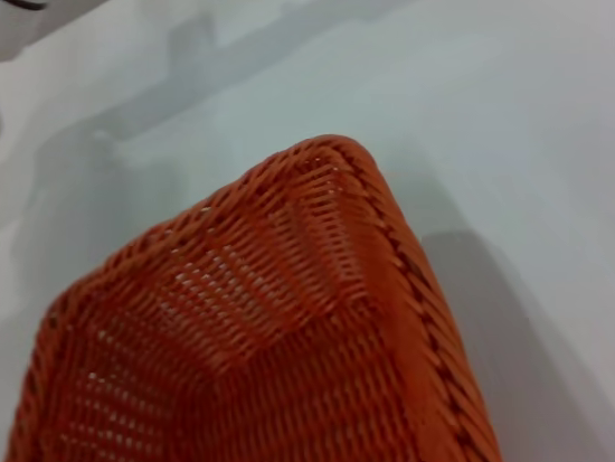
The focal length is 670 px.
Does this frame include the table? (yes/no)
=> Yes.
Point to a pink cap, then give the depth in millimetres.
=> I don't see a pink cap.
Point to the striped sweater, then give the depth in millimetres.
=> The camera can't see the striped sweater from here.
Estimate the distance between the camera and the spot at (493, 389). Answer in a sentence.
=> The distance between the camera and the spot at (493, 389) comes out to 346 millimeters.
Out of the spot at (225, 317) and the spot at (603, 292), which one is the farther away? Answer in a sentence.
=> Between the spot at (225, 317) and the spot at (603, 292), the greater distance from the camera belongs to the spot at (225, 317).
